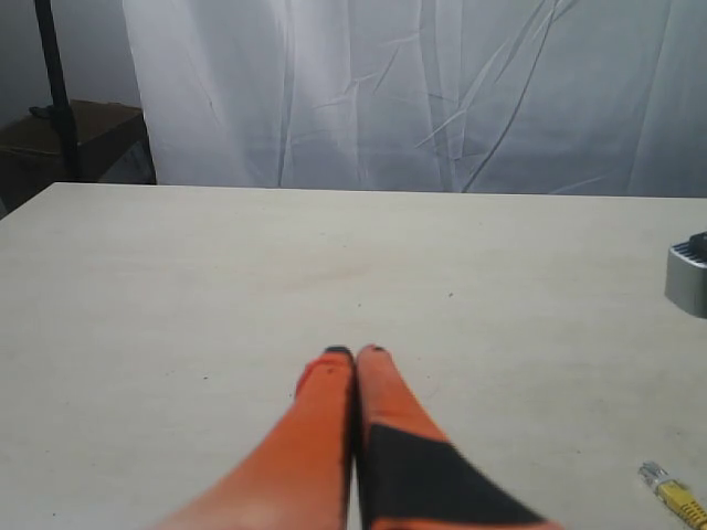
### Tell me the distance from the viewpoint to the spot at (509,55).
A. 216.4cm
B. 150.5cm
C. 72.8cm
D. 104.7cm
C

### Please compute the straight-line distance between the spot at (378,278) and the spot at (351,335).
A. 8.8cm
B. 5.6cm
A

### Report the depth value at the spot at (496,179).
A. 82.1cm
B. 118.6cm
A

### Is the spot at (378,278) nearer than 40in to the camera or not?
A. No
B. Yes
B

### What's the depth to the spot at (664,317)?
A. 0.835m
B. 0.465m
B

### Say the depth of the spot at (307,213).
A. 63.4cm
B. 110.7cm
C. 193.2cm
A

